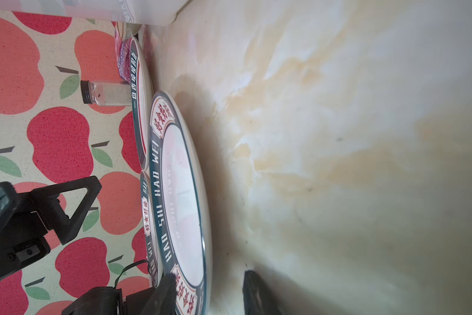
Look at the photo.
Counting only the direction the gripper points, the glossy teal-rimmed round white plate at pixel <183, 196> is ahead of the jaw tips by 3.5 inches.
